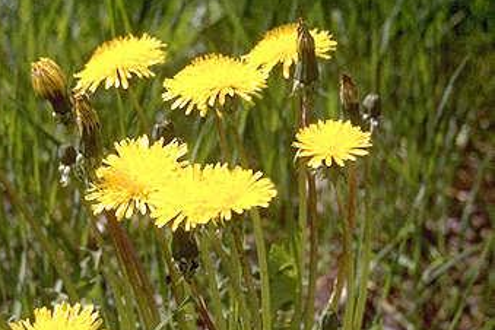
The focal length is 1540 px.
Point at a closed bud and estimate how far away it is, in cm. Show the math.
Location: (86, 126)
Opposite edges: (76, 85), (95, 165)
Apparent size = √((95 − 76)² + (165 − 85)²) = 82 px
Real size ≈ 2.7 cm
Depth = focal length × real size / apparent size = 1540 × 2.7 / 82 = 50.7 cm
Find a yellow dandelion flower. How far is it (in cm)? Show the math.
Location: (210, 194)
Opposite edges: (152, 208), (272, 183)
Apparent size = √((272 − 152)² + (208 − 183)²) = 123 px
Real size ≈ 3.8 cm
Depth = focal length × real size / apparent size = 1540 × 3.8 / 123 = 47.6 cm
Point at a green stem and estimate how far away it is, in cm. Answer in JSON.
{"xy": [349, 301], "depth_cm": 53.6}
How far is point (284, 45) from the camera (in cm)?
53.7
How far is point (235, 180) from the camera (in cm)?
49.2
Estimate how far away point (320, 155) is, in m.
0.504
